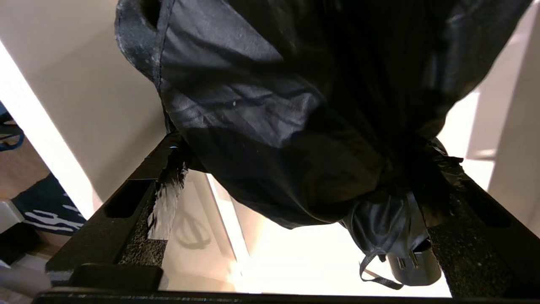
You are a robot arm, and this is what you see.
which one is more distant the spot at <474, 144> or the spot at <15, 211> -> The spot at <15, 211>.
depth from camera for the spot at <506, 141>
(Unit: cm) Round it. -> 17 cm.
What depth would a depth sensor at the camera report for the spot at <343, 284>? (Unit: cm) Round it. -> 29 cm.
